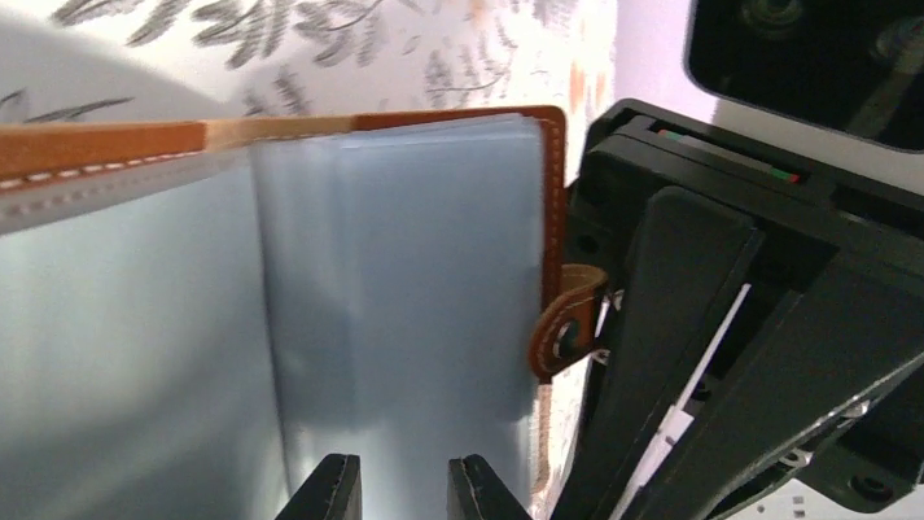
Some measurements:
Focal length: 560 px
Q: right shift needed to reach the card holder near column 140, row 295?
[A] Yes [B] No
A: [B]
